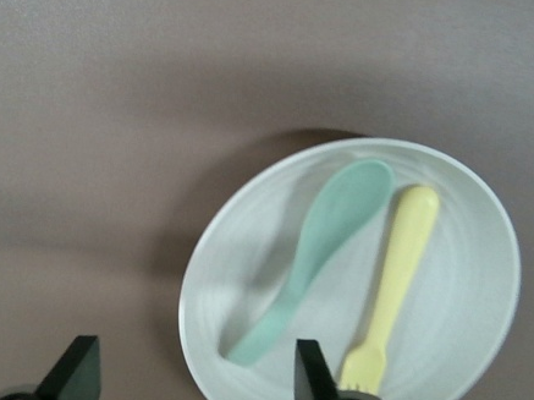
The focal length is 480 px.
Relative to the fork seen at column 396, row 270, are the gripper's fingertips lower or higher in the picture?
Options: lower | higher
lower
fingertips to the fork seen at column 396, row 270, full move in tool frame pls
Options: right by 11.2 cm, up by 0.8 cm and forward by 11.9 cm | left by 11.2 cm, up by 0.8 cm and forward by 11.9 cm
right by 11.2 cm, up by 0.8 cm and forward by 11.9 cm
